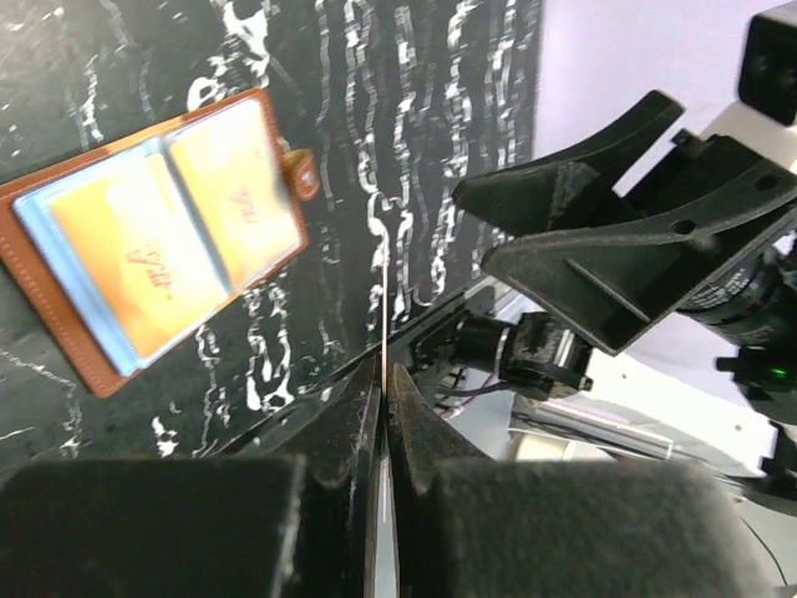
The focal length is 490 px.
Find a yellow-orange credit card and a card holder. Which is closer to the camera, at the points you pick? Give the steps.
Yellow-orange credit card: pixel (222, 155), depth ~ 25.7 cm
Card holder: pixel (142, 233), depth ~ 22.9 cm
Comparison: 22.9 < 25.7
Closer: card holder
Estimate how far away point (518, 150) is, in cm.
63.6
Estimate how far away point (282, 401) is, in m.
0.349
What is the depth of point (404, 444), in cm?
8.1
